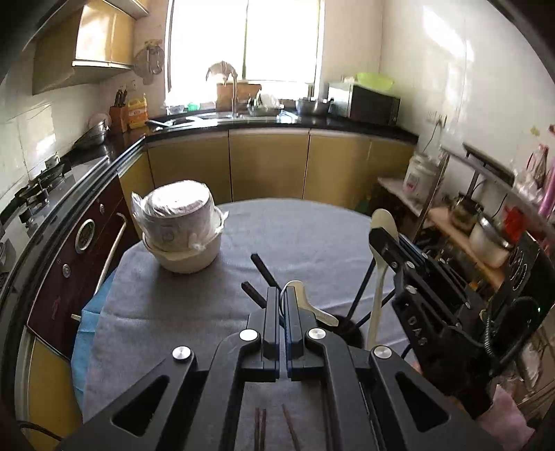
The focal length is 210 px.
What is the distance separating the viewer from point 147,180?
89.3 cm

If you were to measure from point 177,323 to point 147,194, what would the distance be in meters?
0.808

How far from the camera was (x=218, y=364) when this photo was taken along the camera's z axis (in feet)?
0.207

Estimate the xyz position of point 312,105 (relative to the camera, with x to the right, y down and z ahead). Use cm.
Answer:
(24.1, -91.2, 125.3)

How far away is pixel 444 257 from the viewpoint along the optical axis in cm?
76.5

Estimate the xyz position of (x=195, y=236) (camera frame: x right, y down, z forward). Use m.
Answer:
(-0.147, -0.004, 0.366)

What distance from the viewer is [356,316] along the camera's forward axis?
0.369 m

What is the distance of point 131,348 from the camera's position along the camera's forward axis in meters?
0.277

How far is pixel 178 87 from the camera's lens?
114.6cm

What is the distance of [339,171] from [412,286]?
48.38 inches

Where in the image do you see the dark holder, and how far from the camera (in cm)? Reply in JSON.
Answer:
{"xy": [347, 330], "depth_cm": 25.3}

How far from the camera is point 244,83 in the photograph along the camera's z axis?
122.8 cm

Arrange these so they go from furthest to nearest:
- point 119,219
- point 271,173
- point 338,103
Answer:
1. point 338,103
2. point 271,173
3. point 119,219

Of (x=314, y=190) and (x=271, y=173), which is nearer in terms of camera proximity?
(x=271, y=173)

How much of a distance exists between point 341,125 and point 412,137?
1.937ft

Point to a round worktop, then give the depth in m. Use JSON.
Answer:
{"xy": [305, 229], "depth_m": 0.568}

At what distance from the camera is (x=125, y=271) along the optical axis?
1.333 feet

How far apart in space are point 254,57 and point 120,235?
4.883 feet

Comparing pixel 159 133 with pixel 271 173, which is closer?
pixel 159 133
